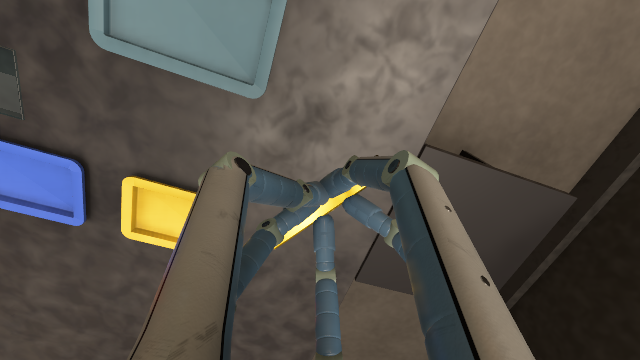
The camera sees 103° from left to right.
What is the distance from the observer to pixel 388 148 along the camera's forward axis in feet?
1.09

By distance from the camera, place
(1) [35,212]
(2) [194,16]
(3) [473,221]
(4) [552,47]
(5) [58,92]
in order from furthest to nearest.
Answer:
(4) [552,47] > (3) [473,221] > (1) [35,212] > (5) [58,92] > (2) [194,16]

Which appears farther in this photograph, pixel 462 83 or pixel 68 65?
pixel 462 83

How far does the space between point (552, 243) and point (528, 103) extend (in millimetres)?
716

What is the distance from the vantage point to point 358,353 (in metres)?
1.75

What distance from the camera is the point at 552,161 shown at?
1.19m

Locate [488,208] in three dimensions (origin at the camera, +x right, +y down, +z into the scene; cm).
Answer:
(47.7, 8.1, 72.5)

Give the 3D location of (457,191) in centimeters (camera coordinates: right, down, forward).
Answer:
(37.6, 3.1, 70.1)

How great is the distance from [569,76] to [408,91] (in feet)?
3.95

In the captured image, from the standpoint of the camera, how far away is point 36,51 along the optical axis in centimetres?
27.9

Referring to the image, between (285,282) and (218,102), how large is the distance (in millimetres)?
296

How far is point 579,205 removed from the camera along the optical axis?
1202mm

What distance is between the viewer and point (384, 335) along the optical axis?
1681mm

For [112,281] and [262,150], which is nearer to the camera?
[262,150]

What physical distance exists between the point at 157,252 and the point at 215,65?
296mm

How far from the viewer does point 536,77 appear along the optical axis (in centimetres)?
103.5

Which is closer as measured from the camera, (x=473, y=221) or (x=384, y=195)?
(x=384, y=195)

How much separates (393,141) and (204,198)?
0.29m

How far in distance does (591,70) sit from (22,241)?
1745 mm

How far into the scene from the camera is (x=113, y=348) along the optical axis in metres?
0.49

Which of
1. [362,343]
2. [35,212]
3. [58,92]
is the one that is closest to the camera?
[58,92]

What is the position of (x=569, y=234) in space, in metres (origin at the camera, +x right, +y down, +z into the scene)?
(1.183, 0.258, 1.216)

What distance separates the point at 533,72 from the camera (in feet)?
3.37
